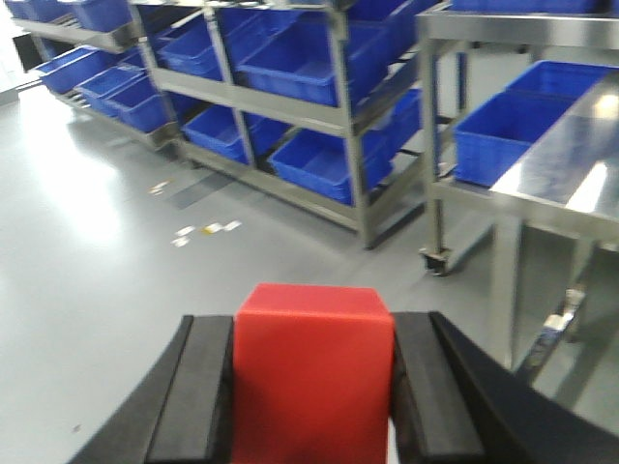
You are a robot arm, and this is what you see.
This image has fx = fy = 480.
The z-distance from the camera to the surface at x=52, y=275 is 2.01 meters.
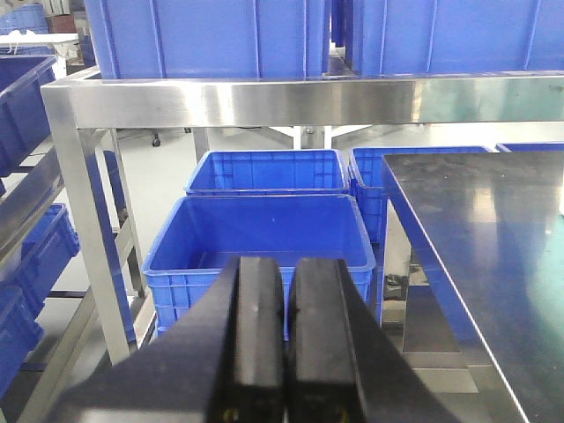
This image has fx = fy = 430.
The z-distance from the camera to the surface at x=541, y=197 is 0.47 meters.
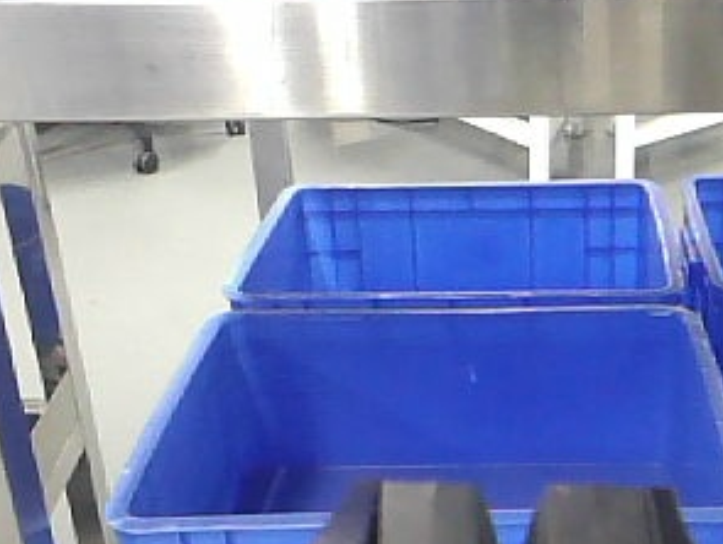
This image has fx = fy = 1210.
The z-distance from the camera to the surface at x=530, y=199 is 1.31 meters.
